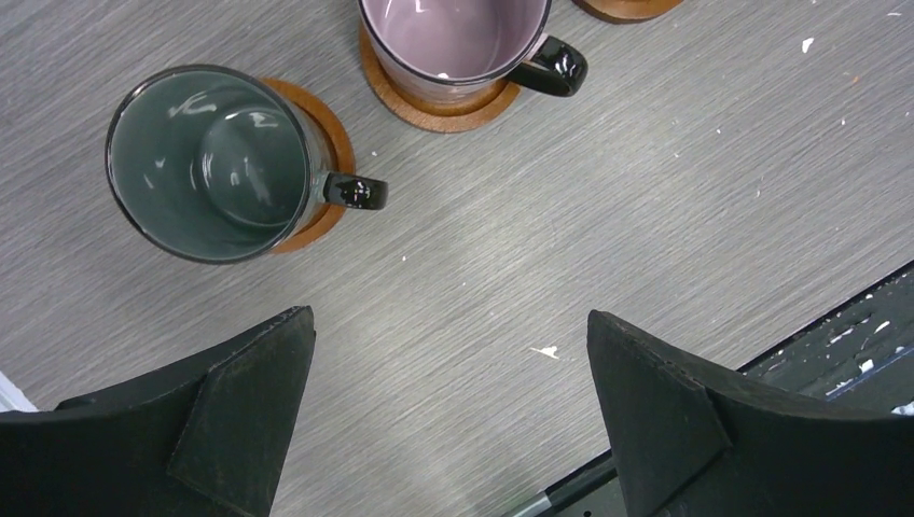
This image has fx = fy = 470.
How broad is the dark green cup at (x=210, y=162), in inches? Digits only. 3.6
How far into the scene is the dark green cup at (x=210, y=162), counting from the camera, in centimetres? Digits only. 28.3
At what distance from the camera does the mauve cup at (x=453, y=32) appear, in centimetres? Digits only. 28.7
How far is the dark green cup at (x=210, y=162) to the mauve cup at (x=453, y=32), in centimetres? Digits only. 16.9
